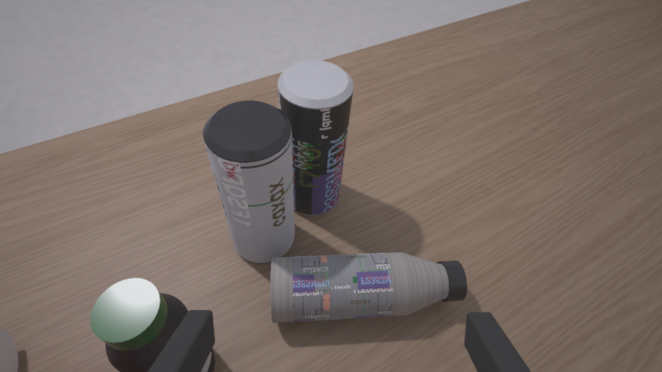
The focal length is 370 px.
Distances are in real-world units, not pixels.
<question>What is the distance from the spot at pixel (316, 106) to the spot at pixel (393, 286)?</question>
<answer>about 13.5 cm</answer>
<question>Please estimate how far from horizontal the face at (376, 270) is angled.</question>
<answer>about 1°</answer>
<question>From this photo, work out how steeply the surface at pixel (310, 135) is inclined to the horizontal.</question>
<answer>about 90°</answer>
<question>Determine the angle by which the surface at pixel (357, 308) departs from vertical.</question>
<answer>about 23°</answer>
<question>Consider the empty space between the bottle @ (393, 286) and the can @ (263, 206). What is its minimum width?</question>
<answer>about 0.9 cm</answer>
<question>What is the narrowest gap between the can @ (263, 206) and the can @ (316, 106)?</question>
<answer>about 1.0 cm</answer>
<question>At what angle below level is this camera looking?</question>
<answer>about 52°</answer>
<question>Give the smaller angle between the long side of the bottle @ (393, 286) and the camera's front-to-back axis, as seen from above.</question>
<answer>about 81°</answer>
